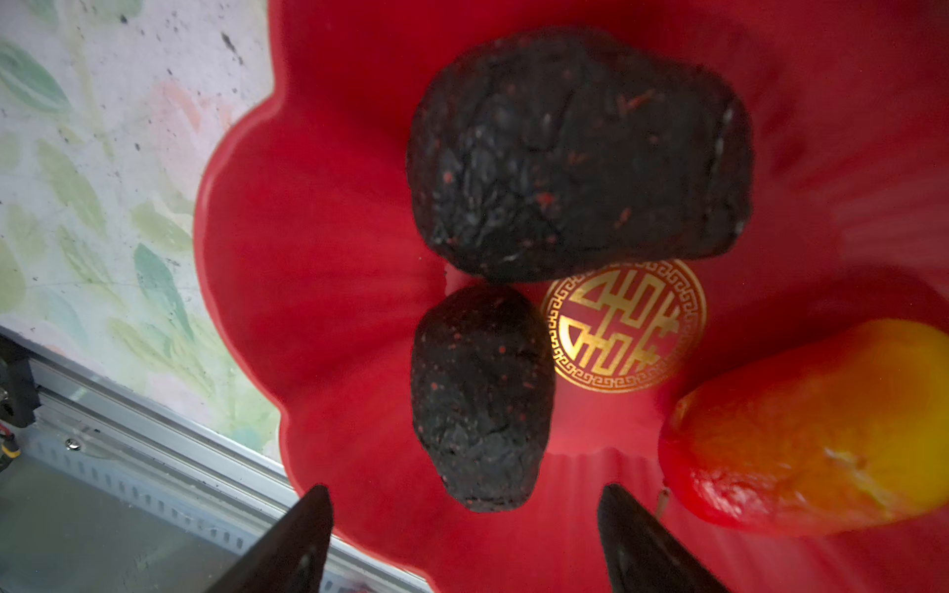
Scanning the image from right to left, would you reach the orange mango before or after the gripper? -> before
Going to the orange mango after the smaller avocado near (483, 401), would the gripper head left or right? -> right
Suppose the lens faces north horizontally: is the red plate near (319, 256) more to the west or east of the image centre? -> west
Advising a photographer using on-camera flash on two matching objects: which risks being underexposed, the larger avocado near (581, 155) or the orange mango? -> the orange mango
